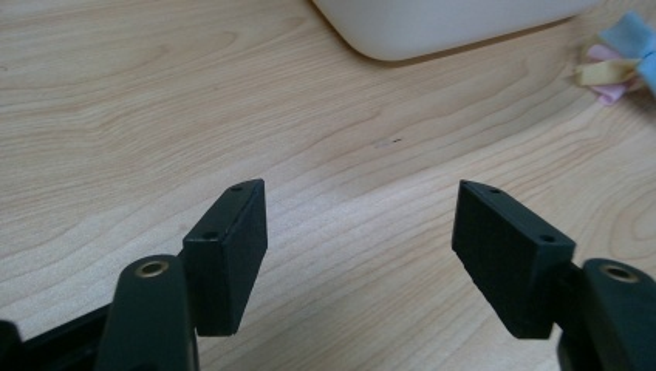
Ranking the spot at (239, 173) and the spot at (280, 27) by depth, the farther comes out as the spot at (280, 27).
The distance from the camera to the spot at (155, 153) is 15.9 centimeters.
The distance between the camera and the spot at (327, 319) comes out to 13.4 centimeters.
The estimated depth of the spot at (423, 325) from the camera is 13.7 centimeters.
The spot at (350, 269) lies at roughly 14.5 centimeters from the camera.
The camera is separated from the spot at (51, 255) by 12.9 centimeters.
The actual distance between the spot at (423, 325) and the spot at (350, 269) is close to 3.7 centimeters.
